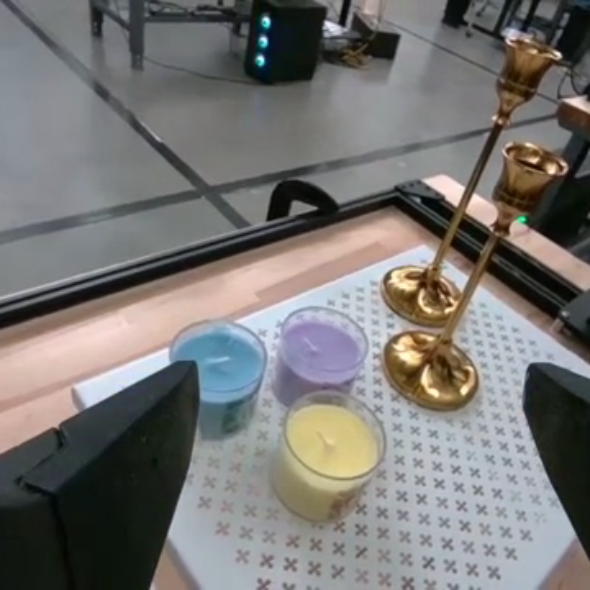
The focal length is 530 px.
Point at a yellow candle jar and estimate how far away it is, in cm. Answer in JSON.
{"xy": [331, 449], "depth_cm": 25.1}
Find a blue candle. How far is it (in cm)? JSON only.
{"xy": [215, 343], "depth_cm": 28.8}
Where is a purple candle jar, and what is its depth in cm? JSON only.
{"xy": [320, 358], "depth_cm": 30.1}
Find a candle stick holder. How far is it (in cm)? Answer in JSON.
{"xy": [418, 294], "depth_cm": 40.7}
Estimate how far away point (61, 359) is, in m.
0.493
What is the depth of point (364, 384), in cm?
34.3
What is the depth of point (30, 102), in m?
2.709
